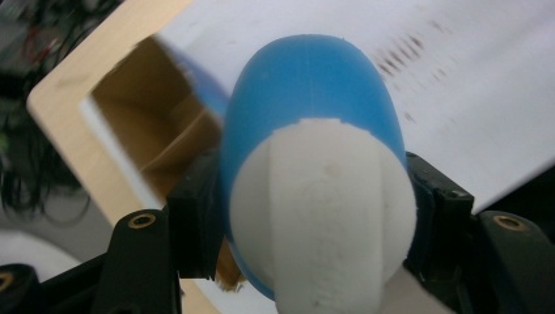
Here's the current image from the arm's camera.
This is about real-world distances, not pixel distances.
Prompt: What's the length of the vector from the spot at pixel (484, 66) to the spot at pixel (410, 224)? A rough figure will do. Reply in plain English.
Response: Roughly 42 centimeters in a straight line.

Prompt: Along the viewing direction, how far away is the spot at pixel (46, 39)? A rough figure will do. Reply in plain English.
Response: Close to 136 centimeters.

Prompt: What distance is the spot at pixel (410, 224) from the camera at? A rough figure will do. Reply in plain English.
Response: I'd say 7 centimeters.

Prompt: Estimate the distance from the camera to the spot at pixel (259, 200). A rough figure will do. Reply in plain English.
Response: Its depth is about 6 centimeters.

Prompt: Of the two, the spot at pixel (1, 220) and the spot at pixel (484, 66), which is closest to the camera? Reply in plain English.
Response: It's the spot at pixel (484, 66).

